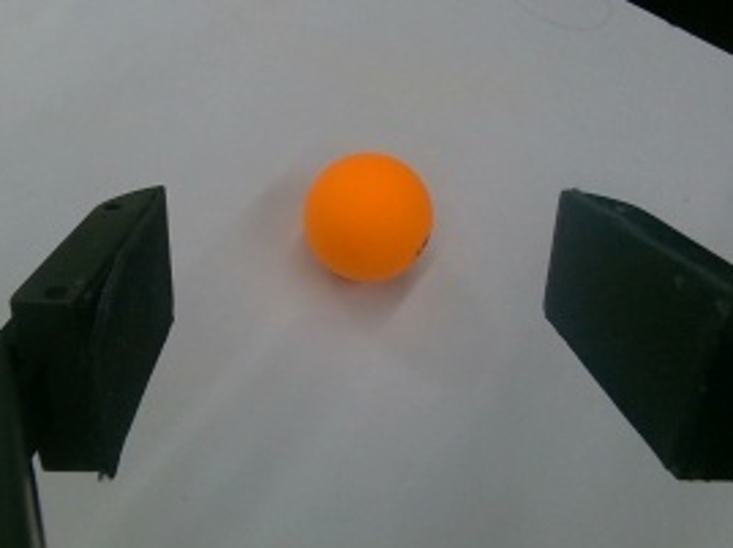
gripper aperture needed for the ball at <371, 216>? 3.8 centimeters
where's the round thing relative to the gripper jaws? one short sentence The orange ball is between the two dark jaws, resting on the pale surface.
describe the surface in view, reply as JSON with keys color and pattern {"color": "light grey", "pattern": "mostly plain"}
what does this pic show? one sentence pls A wrist-camera view of an orange ball on a plain light grey surface, with a dark gripper jaw on either side.
